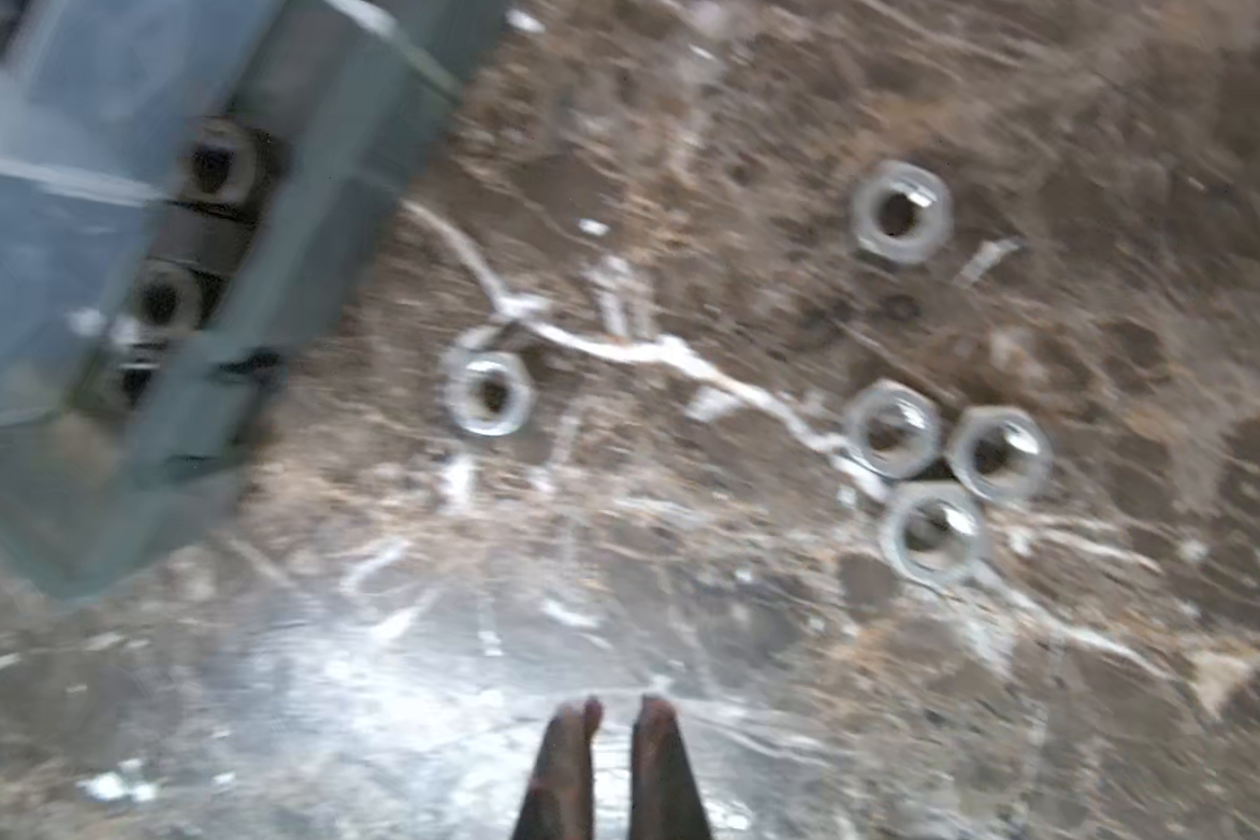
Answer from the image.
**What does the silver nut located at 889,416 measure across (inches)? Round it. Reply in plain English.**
The span of the silver nut located at 889,416 from edge to edge is 1 in.

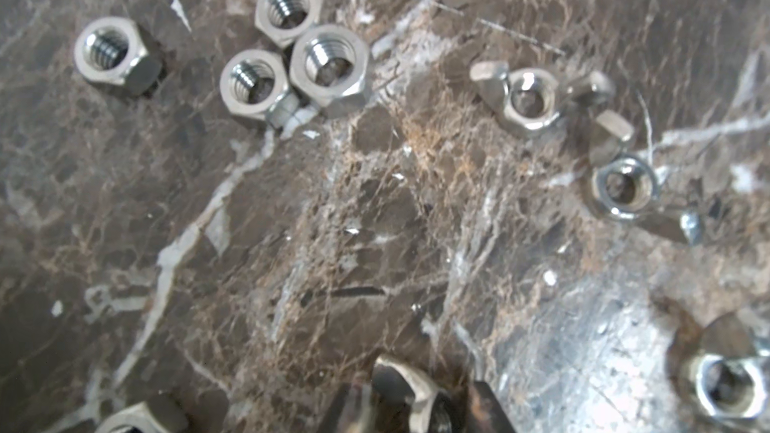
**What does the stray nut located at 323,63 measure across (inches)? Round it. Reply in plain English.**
The span of the stray nut located at 323,63 from edge to edge is 1 in.

